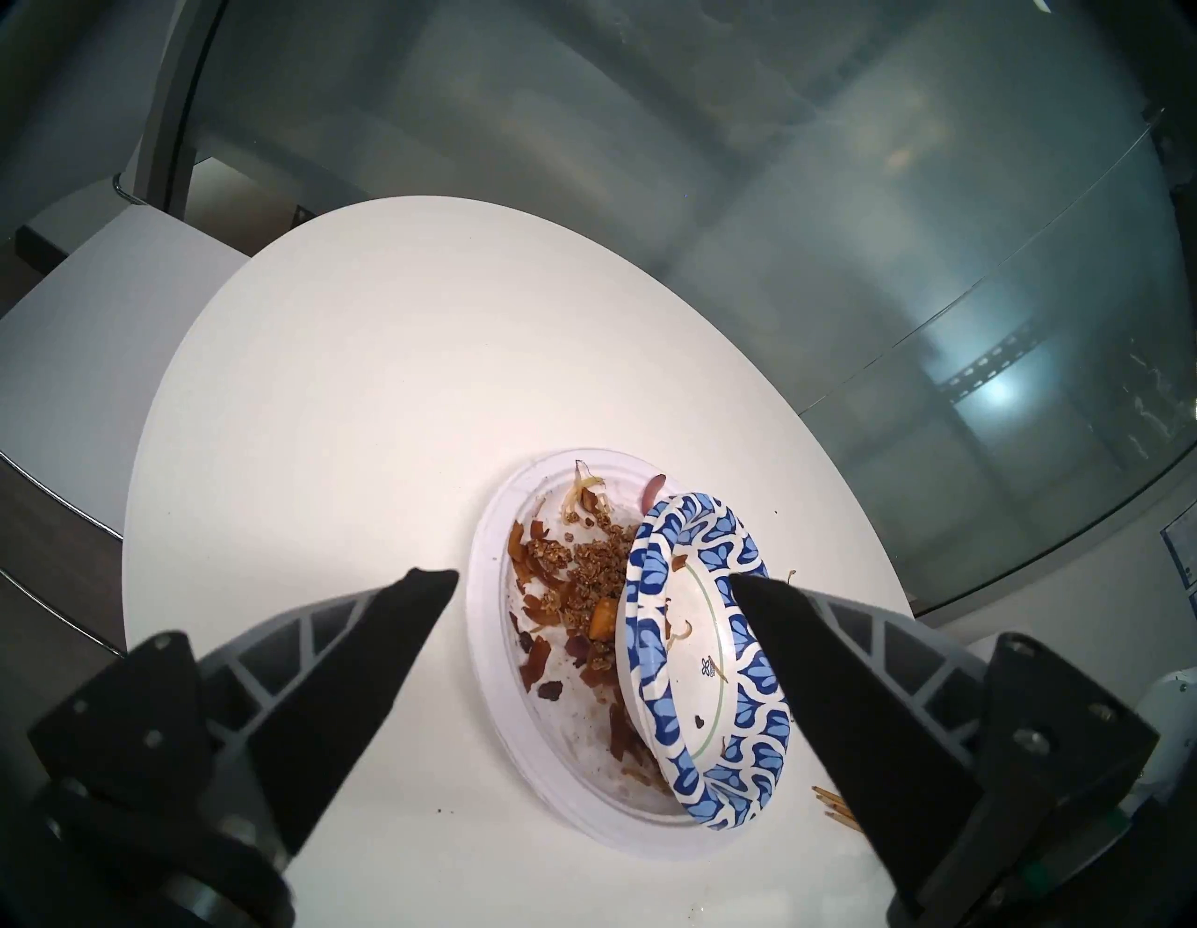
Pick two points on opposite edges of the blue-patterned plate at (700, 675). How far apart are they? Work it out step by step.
True size ≈ 16.5 cm
Opposite edges: (677, 496), (728, 827)
Size in pixels = √((728 - 677)² + (827 - 496)²) = 335 px
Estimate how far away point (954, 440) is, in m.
1.059
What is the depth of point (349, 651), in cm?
7.7
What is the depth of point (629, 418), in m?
0.436
